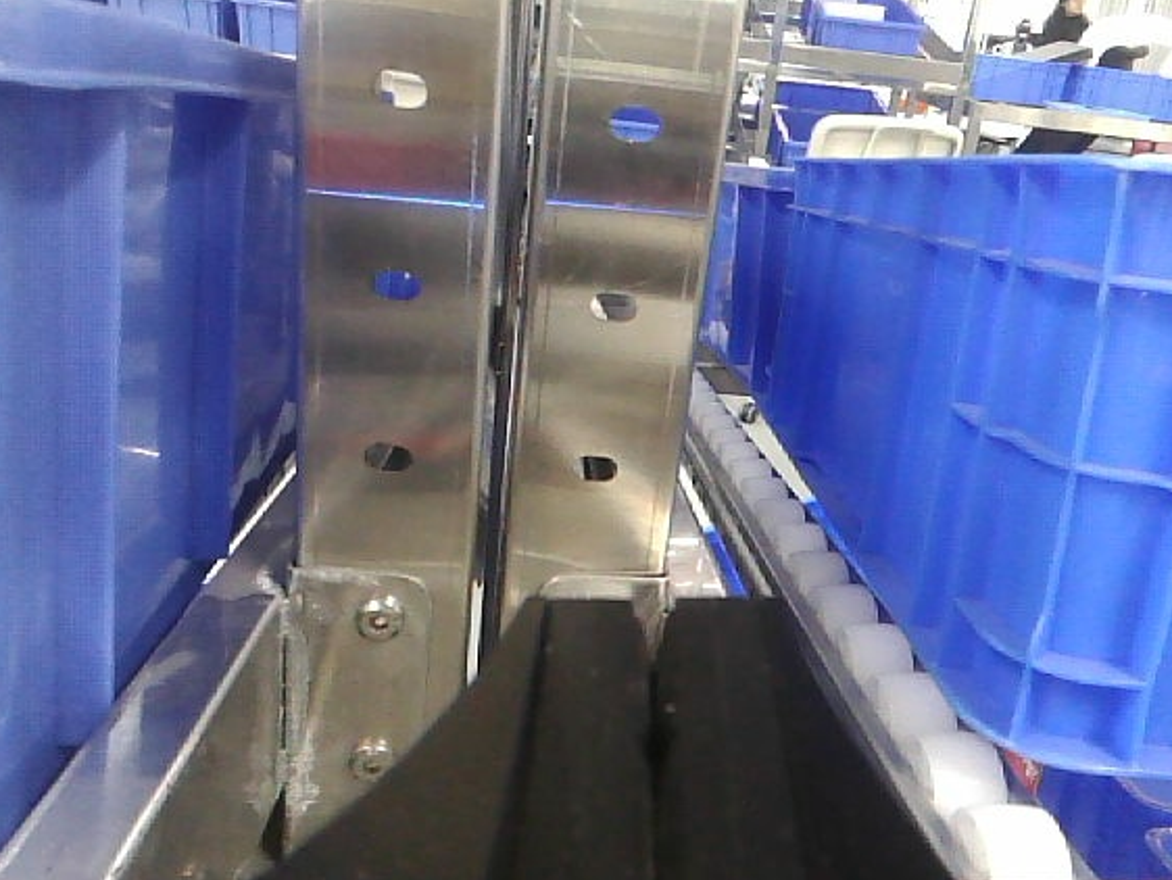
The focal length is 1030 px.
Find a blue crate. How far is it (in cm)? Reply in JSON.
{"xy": [147, 136], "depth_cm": 23.0}
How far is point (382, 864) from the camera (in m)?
0.067
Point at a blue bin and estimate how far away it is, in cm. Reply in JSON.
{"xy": [1050, 370], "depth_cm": 27.4}
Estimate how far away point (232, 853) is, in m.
0.271
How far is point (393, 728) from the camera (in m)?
0.308
